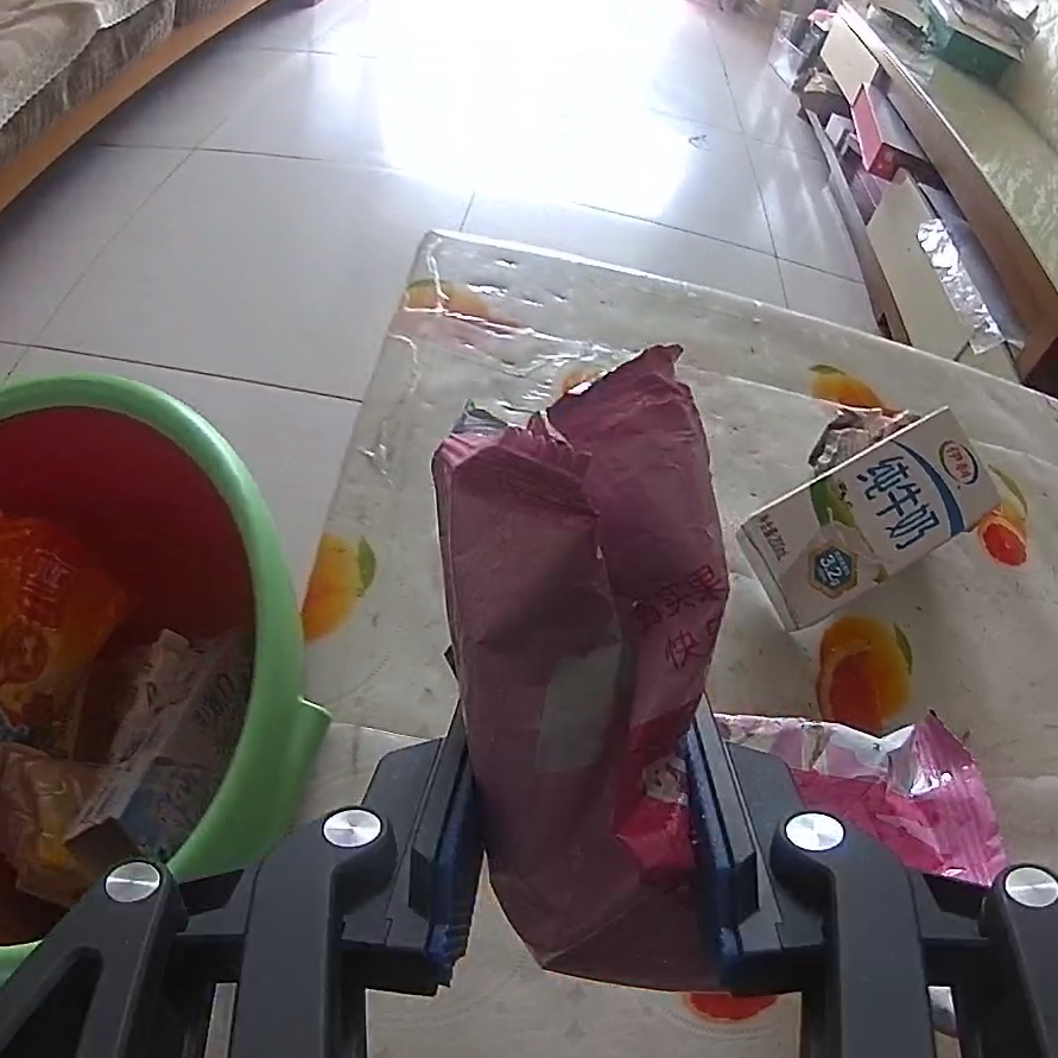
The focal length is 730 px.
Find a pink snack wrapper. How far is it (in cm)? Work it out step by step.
Pixel: (580, 526)
Edge pixels: (462, 696), (708, 663)
Apparent span = √((708 - 462)² + (696 - 663)²) = 248 px
Real span ≈ 3.2 cm
Depth = focal length · real span / apparent span = 730 · 3.2 / 248 = 9.4 cm
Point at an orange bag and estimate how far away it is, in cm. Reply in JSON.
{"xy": [45, 613], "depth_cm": 28.1}
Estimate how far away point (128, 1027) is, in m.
0.044
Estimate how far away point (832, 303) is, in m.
1.305
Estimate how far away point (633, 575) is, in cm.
8.8
